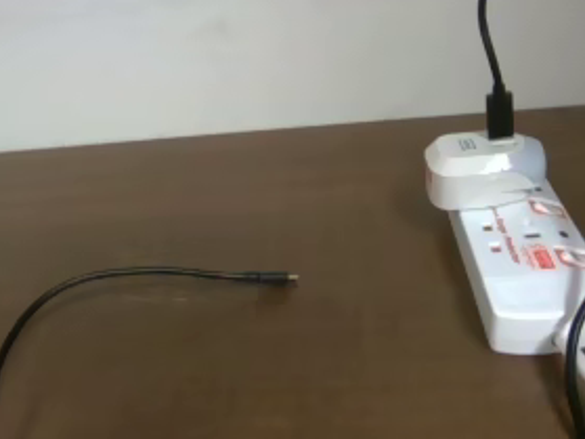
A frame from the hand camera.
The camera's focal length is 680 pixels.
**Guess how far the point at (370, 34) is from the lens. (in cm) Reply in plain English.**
The point at (370, 34) appears at a camera distance of 58.3 cm.

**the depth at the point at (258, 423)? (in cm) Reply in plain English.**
The z-distance from the camera to the point at (258, 423) is 32.7 cm.

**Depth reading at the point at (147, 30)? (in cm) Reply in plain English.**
The distance from the camera to the point at (147, 30) comes out to 58.2 cm.

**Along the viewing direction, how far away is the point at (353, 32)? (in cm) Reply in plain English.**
The point at (353, 32) sits 58.2 cm from the camera.

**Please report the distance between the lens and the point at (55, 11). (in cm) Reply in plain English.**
In this image, the depth of the point at (55, 11) is roughly 57.5 cm.

